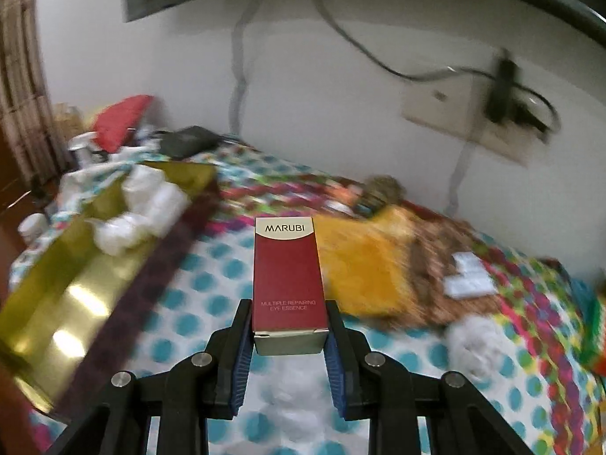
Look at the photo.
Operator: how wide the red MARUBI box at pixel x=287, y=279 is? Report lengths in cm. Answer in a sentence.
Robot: It measures about 2.8 centimeters.
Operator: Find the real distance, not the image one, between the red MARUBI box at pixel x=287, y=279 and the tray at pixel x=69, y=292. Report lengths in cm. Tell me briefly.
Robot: Straight line: 29.2 centimeters.
